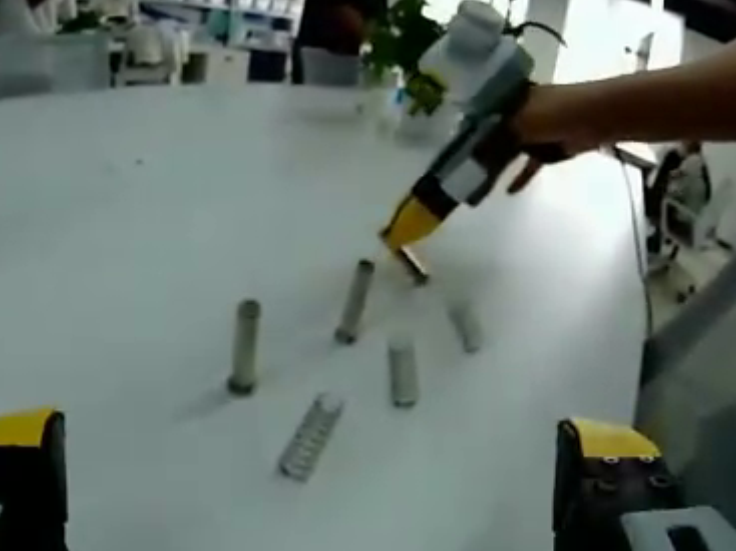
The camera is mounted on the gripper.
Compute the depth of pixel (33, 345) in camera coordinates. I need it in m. about 0.19 meters
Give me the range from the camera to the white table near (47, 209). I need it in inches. about 13 inches
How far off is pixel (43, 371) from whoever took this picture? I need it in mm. about 183 millimeters
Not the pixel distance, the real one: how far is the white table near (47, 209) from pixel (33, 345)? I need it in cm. about 20 centimeters
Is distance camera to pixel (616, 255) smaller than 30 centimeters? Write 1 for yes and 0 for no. 0
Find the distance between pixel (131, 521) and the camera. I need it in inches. about 5 inches
